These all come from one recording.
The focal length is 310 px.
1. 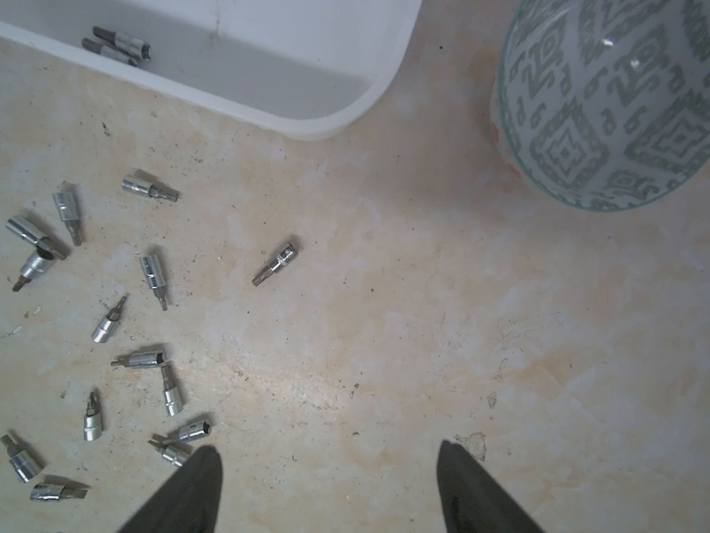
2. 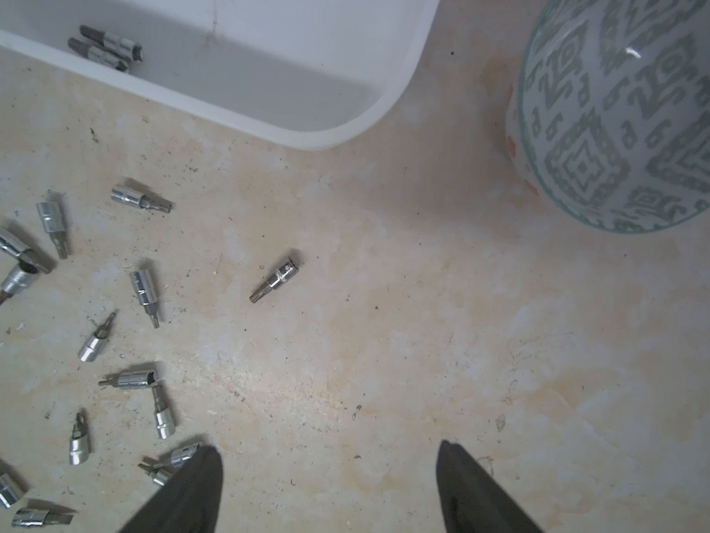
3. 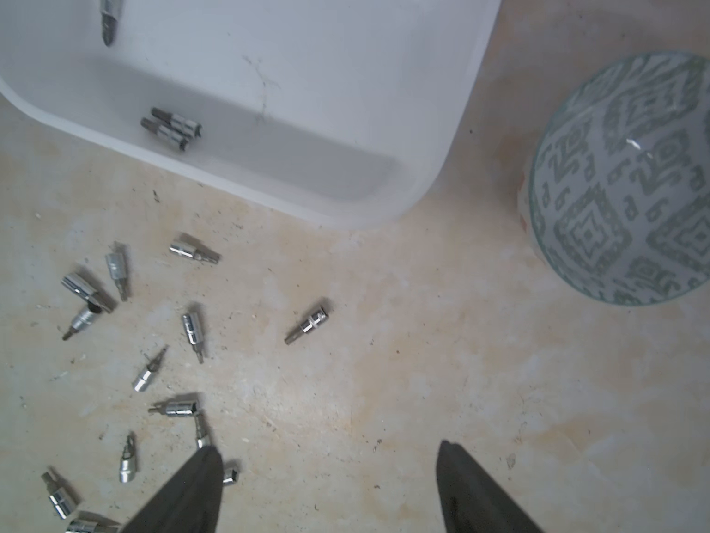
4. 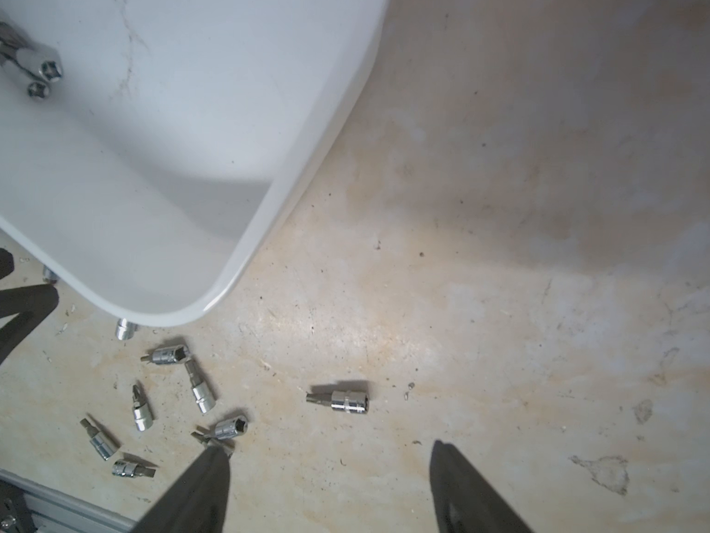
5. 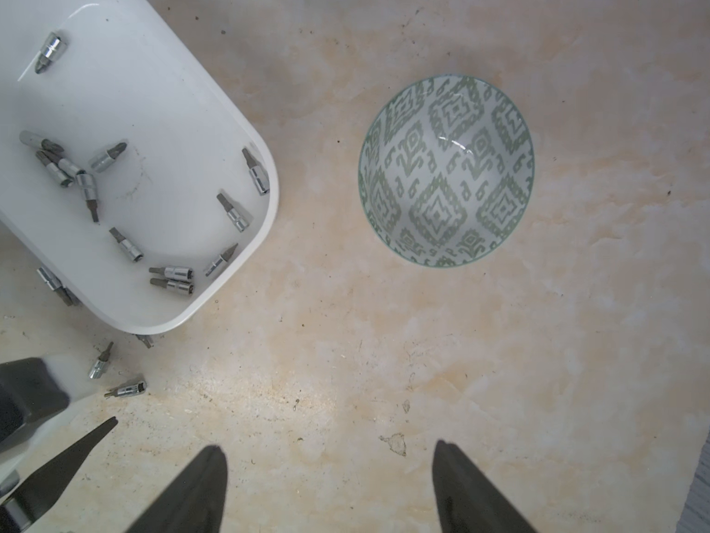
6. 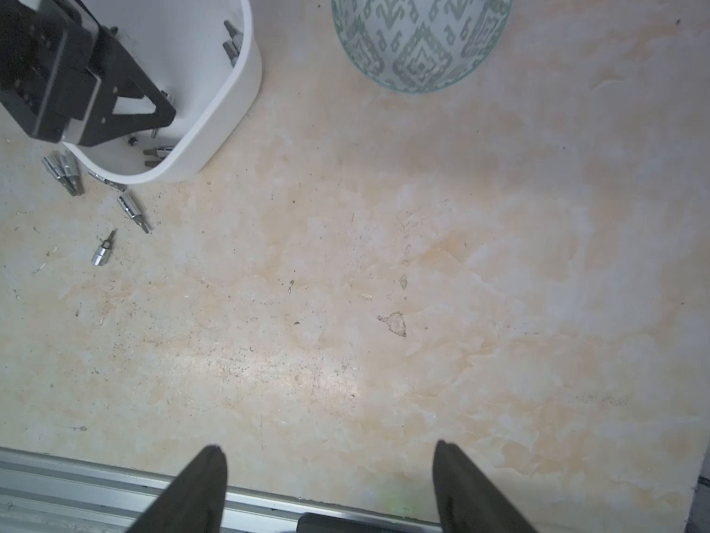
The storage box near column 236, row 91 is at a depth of 0.226 m.
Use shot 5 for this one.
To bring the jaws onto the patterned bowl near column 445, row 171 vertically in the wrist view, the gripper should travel 0.042 m up.
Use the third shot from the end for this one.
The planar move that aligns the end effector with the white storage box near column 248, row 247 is 0.026 m to the left and 0.051 m up.
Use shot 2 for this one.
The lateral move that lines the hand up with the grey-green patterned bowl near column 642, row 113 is 0.175 m to the right.
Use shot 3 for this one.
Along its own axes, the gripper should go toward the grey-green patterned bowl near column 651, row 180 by 0.198 m to the right and 0.049 m up.
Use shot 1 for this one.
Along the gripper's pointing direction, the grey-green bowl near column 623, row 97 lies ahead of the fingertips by 0.148 m.
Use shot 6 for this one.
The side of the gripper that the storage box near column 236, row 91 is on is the left.
